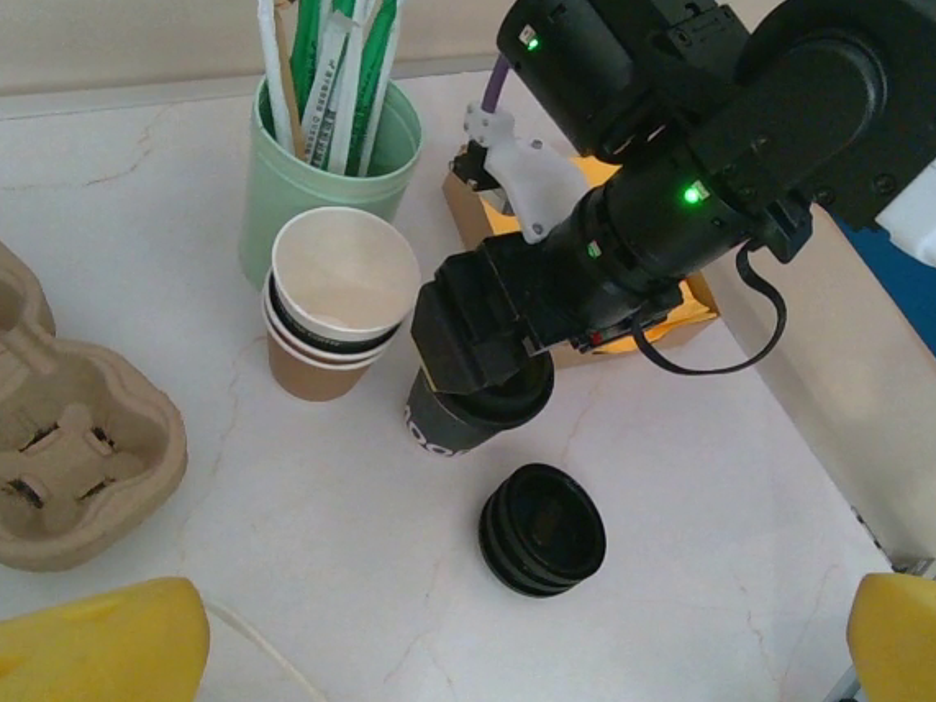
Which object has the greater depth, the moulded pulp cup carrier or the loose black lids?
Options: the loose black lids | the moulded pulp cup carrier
the loose black lids
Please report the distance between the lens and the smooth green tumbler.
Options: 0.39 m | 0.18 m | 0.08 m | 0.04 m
0.39 m
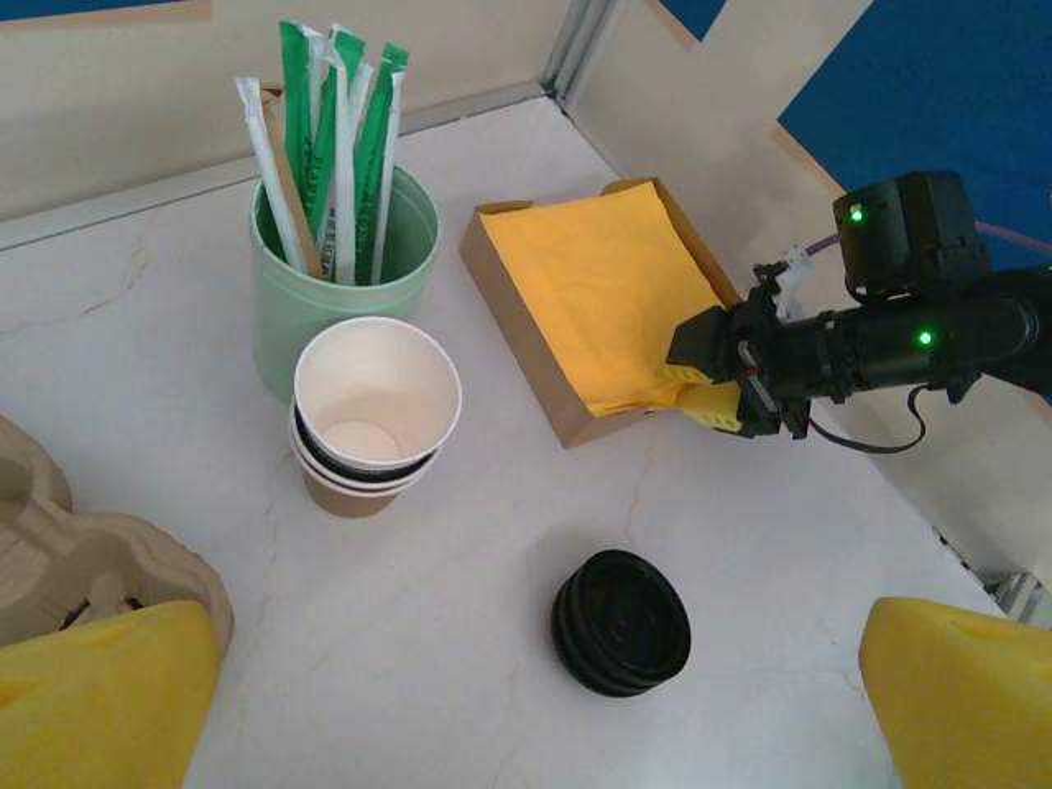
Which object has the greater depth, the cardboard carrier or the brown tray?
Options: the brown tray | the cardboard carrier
the brown tray
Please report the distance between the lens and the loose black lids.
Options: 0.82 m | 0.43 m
0.43 m
